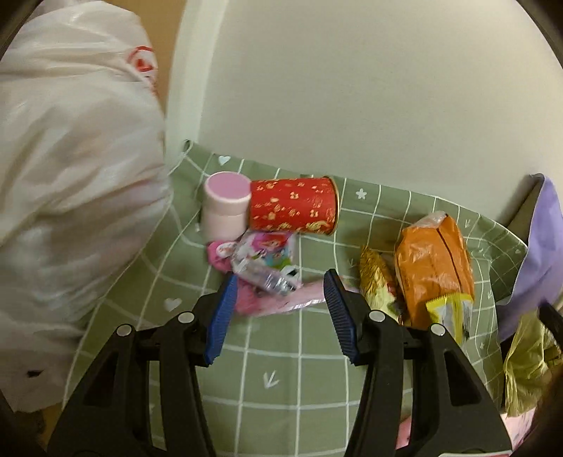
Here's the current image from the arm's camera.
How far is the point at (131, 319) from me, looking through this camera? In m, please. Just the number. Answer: 0.139
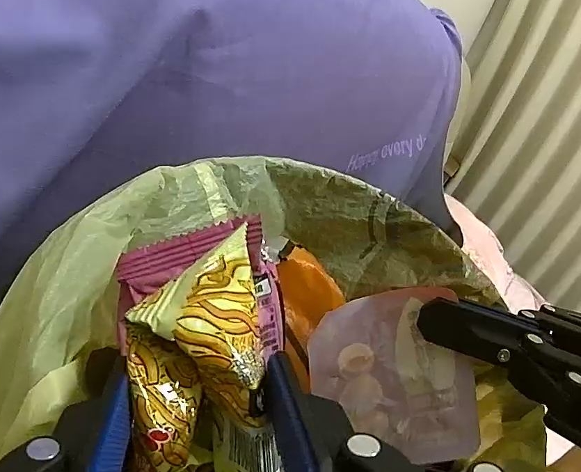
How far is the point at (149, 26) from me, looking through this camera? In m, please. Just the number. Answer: 0.202
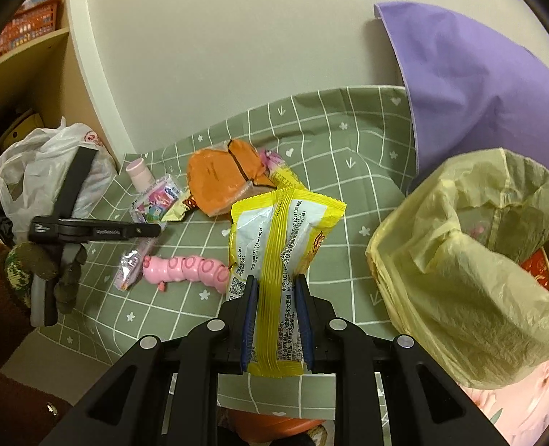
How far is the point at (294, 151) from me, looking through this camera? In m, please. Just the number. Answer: 0.343
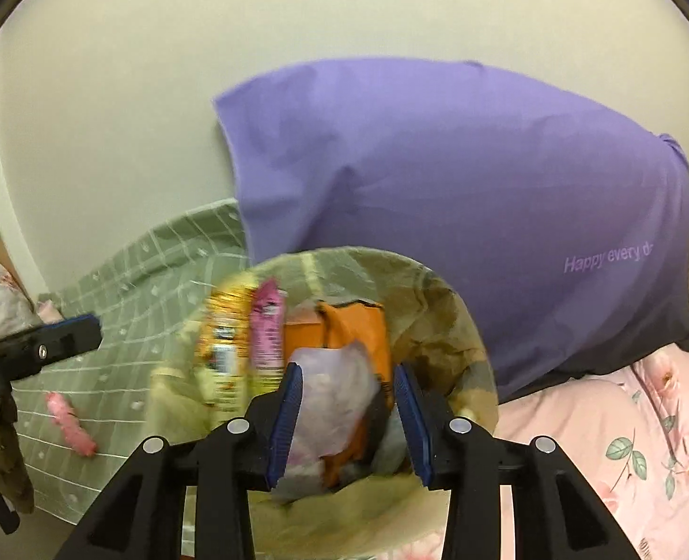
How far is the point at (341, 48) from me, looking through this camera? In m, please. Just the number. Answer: 0.308
